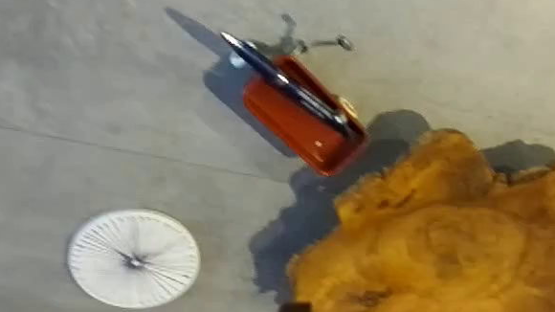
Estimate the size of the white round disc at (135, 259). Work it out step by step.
True size ≈ 10.6 cm
Opposite edges: (67, 259), (199, 259)
Apparent size = 199 − 67 = 132 px
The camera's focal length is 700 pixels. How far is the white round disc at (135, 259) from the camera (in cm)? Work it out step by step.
Distance from the camera = focal length × true size ÷ apparent size = 700 × 10.6 ÷ 132 = 56.2 cm
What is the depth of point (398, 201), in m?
0.590
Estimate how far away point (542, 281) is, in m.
0.697
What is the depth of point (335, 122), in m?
0.521
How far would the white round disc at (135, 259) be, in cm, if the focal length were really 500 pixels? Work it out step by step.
Distance from the camera = focal length × true size ÷ apparent size = 500 × 10.6 ÷ 132 = 40.2 cm
